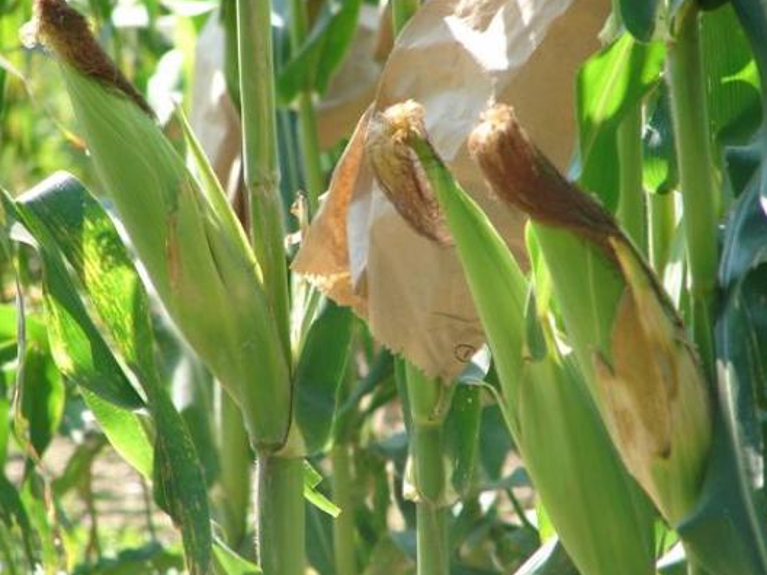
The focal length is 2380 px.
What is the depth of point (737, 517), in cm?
108.8
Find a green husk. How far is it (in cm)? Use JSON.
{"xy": [546, 408], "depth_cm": 116.8}
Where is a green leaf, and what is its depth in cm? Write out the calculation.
Pixel: (131, 340)
Endpoints: (55, 177), (207, 567)
Apparent span = sqrt((207 - 55)**2 + (567 - 177)**2) = 419 px
Actual span ~ 22.6 cm
Depth = focal length * actual span / apparent span = 2380 * 22.6 / 419 = 128.4 cm
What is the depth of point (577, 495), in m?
1.167
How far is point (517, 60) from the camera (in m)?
1.264
